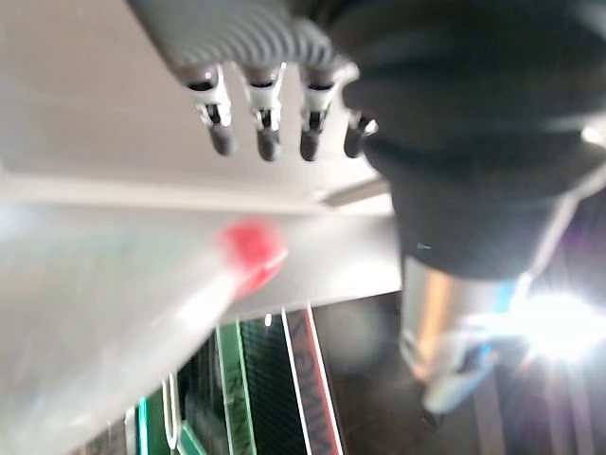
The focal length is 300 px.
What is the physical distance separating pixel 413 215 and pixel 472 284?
0.03 m

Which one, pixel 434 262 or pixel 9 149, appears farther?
pixel 9 149

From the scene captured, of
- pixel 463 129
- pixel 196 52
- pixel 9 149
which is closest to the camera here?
pixel 463 129

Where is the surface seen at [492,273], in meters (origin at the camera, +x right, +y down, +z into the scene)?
(0.053, 0.008, 0.086)

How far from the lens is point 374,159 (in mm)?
76

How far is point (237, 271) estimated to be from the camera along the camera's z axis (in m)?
0.14

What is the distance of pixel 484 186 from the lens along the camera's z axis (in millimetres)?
63

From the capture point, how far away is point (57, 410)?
8.8cm

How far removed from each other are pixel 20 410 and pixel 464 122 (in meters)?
0.13

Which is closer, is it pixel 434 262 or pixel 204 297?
pixel 434 262

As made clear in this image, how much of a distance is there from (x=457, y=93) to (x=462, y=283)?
59 millimetres

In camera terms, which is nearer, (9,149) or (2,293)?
(2,293)

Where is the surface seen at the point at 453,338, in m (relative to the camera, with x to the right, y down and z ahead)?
(0.054, 0.036, 0.113)

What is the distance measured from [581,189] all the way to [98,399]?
0.468ft

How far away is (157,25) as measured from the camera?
7.1cm

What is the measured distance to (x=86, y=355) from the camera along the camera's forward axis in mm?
93

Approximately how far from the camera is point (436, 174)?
6.7cm

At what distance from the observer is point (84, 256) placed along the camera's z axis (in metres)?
0.11

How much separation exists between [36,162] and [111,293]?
464mm

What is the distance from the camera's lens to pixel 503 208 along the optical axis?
0.219ft

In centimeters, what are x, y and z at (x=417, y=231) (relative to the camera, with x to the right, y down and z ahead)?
(3.1, -0.4, 8.5)

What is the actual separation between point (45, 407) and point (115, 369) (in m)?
0.02

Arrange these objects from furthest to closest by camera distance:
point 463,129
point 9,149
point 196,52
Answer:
1. point 9,149
2. point 196,52
3. point 463,129
